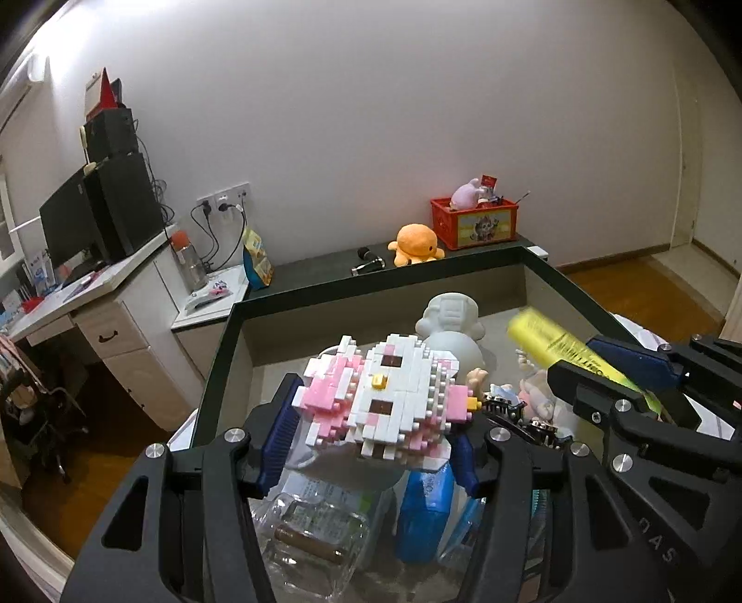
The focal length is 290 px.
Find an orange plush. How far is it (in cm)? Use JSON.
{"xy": [418, 244], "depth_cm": 94.5}
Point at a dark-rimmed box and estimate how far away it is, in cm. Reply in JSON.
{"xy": [371, 279], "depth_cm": 24.1}
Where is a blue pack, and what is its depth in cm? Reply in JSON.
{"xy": [427, 510], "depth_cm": 10.7}
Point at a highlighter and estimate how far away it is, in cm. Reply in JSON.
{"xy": [557, 343], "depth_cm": 11.6}
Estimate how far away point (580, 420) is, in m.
0.100
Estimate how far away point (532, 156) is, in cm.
109.0
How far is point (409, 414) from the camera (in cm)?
7.0
